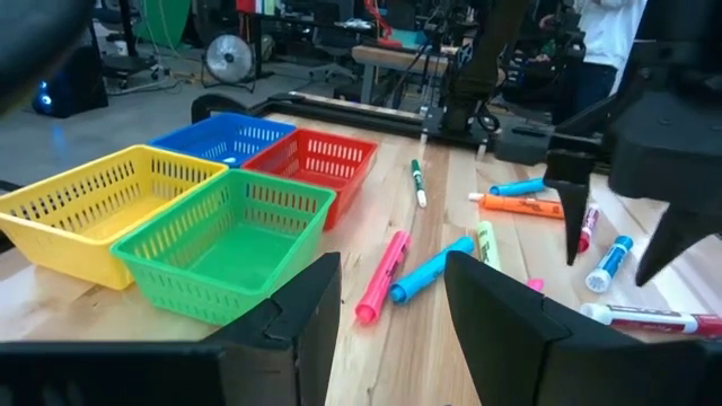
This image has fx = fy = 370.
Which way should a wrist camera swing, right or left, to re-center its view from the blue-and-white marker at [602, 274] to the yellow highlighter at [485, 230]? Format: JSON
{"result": "left"}

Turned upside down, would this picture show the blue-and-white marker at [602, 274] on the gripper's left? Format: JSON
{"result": "yes"}

